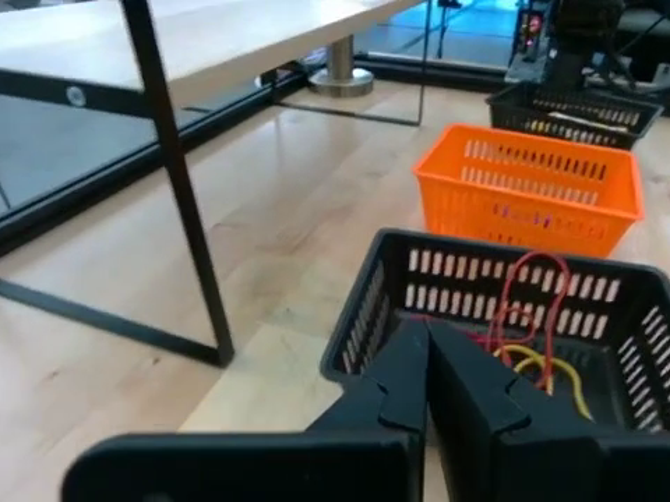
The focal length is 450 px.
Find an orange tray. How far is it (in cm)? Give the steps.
Location: (564, 207)
Edges: (415, 173), (643, 209)
Span in the image = sqrt((643 - 415)^2 + (209 - 173)^2) = 231 px
Actual span ≈ 15.0 cm
Distance from the camera = focal length * actual span / span in the image = 450 * 15.0 / 231 = 29.2 cm
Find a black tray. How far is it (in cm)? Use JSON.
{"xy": [623, 335], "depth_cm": 25.1}
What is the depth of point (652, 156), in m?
0.505
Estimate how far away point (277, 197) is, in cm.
40.7
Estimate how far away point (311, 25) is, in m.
0.279
